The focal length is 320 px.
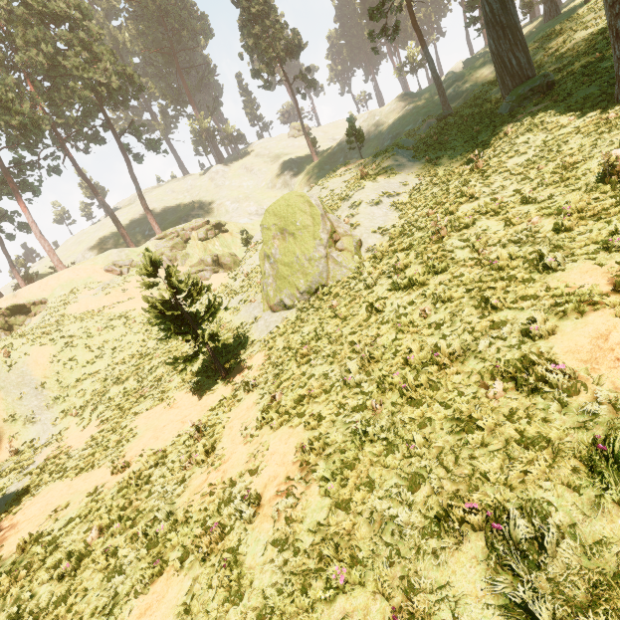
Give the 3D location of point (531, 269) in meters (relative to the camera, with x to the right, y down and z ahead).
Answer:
(5.35, -0.99, 7.63)

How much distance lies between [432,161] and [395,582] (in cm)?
2105

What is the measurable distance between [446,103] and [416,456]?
33.6 m

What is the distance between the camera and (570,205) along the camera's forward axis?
8476 mm

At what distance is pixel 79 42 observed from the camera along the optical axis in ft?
126

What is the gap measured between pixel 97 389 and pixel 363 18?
90241 mm

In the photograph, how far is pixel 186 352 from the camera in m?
18.1

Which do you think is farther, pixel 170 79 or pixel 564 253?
pixel 170 79

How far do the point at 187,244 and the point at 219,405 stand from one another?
31256 millimetres

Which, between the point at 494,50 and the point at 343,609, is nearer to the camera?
the point at 343,609

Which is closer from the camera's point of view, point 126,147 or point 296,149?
point 126,147

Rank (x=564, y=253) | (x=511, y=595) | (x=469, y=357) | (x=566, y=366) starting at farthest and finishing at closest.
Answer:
(x=564, y=253)
(x=469, y=357)
(x=566, y=366)
(x=511, y=595)

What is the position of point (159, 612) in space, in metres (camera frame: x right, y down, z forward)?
(-2.64, 5.32, 5.67)

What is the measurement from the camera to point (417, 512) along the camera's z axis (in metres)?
4.46

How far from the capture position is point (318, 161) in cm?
4650

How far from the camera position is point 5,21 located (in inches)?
1549

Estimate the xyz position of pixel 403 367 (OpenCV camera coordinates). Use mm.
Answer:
(2212, 1361, 7522)

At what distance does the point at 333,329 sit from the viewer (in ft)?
36.7

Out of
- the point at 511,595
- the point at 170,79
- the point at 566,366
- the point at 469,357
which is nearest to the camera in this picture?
the point at 511,595

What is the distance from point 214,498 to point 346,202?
1490cm

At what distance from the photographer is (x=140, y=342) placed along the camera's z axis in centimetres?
2048

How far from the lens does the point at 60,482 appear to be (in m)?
12.1

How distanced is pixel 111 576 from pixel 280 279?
37.5ft
